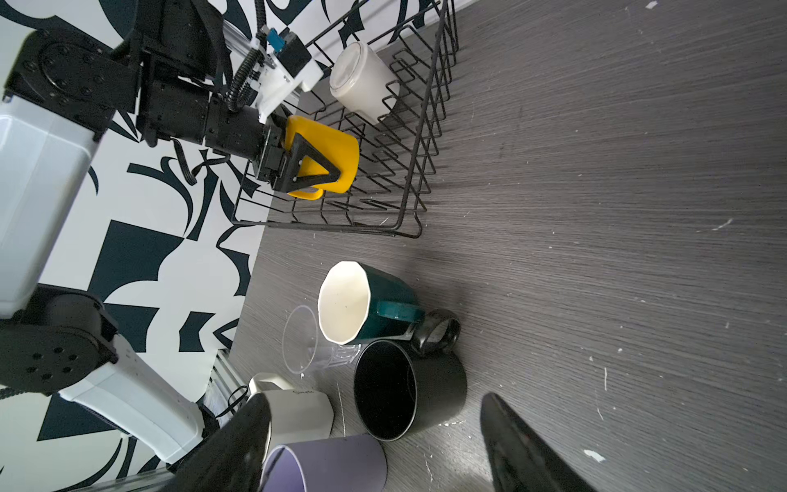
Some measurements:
Operator: Suppose the image is mirrored top-to-bottom; is the cup then positioned higher in it than the white mug located at [301, 412]?
A. yes
B. no
Robot: B. no
Operator: Would an on-camera flash light the black mug located at [416, 407] more strongly than the white mug located at [301, 412]?
A. no
B. yes
Robot: B. yes
Operator: During a left-to-right gripper sweep in the camera's view, is the white mug located at [301, 412] reached before or after the gripper's present spot?
A. after
B. before
Robot: B. before
